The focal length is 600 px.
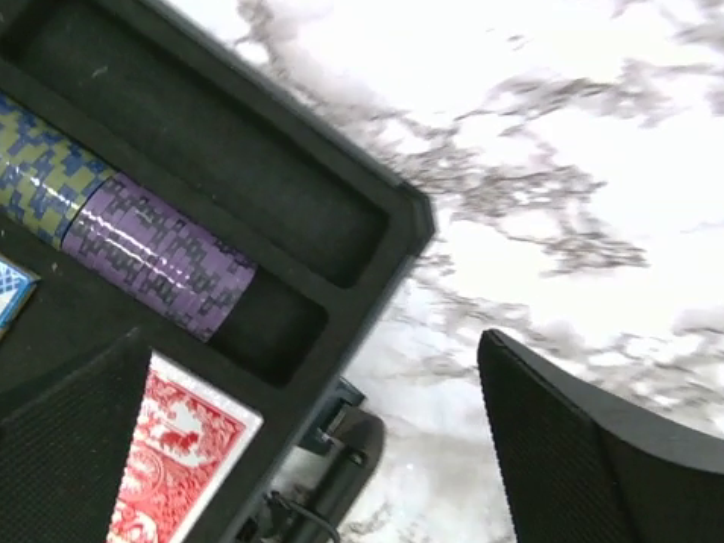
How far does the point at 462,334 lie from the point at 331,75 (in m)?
0.156

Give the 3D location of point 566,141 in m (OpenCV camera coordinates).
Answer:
(0.116, -0.074, 0.341)

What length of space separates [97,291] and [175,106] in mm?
89

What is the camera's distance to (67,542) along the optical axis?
0.342 ft

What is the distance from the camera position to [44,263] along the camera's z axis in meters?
0.232

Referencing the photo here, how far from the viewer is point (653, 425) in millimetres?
89

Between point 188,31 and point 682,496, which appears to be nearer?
point 682,496

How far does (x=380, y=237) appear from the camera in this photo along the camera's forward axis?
0.268 metres

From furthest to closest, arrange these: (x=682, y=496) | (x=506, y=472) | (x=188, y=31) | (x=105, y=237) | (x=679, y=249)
(x=679, y=249)
(x=188, y=31)
(x=105, y=237)
(x=506, y=472)
(x=682, y=496)

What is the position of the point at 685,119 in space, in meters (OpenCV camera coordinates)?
(0.192, -0.091, 0.359)

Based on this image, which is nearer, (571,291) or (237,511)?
(237,511)

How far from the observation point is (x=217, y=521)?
0.252 metres

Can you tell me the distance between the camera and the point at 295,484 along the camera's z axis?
304 millimetres

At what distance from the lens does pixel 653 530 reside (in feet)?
0.230

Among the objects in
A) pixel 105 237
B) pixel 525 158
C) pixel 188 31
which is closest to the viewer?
pixel 105 237

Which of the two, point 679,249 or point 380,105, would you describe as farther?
point 679,249

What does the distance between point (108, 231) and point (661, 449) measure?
0.658ft

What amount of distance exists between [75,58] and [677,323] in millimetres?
357

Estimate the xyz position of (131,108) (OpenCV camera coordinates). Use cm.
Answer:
(-10.2, -7.2, 25.8)

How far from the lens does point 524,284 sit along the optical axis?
34.0cm

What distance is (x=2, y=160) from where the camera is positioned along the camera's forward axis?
0.212 metres

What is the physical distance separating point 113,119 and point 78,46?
34 millimetres

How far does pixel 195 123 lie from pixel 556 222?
0.205 metres
